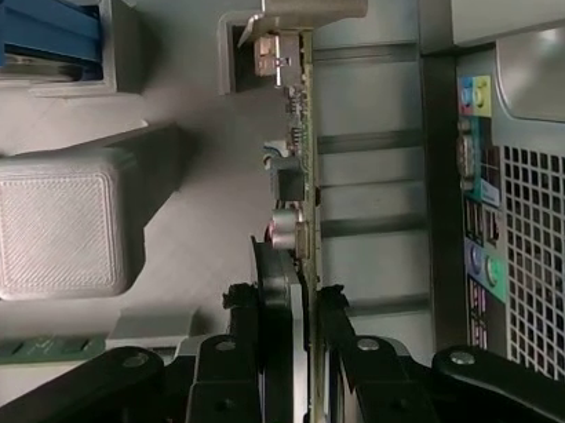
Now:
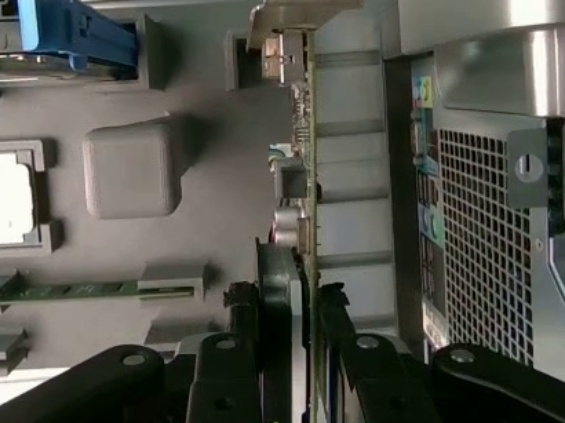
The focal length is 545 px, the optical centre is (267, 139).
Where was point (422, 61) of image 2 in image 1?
[476, 56]
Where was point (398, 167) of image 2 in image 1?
[440, 192]
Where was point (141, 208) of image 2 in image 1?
[74, 287]
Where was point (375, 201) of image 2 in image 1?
[406, 233]
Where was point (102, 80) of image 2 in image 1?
[53, 81]
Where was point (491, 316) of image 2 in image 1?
out of view
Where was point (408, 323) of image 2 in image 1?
hidden
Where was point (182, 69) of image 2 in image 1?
[165, 67]
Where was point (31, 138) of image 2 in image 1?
out of view
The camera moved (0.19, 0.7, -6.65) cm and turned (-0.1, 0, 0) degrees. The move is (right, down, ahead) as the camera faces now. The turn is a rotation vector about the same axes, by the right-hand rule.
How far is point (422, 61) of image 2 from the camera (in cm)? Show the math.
Same point in image 1: (476, 56)
Lens distortion: small
Without the rotation = (476, 56) rotated by (0.1, 0, 0) degrees = (476, 55)
Disparity in x = 476 - 422 = 54 px
Pixels from centre = 476 - 267 = 209 px
Depth = (focal length * move right - pixels from centre * move ahead) / disparity = (545 * 0.19 - 209 * (-6.65)) / 54 = (103.55 - (-1389.85)) / 54 = 1493.4 / 54 = 27.7 cm
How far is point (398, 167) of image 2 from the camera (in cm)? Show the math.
Same point in image 1: (440, 192)
Lens distortion: small
Without the rotation = (440, 192) rotated by (0.1, 0, 0) degrees = (440, 191)
Disparity in x = 440 - 398 = 42 px
Pixels from centre = 440 - 267 = 173 px
Depth = (focal length * move right - pixels from centre * move ahead) / disparity = (545 * 0.19 - 173 * (-6.65)) / 42 = (103.55 - (-1150.45)) / 42 = 1254 / 42 = 29.9 cm
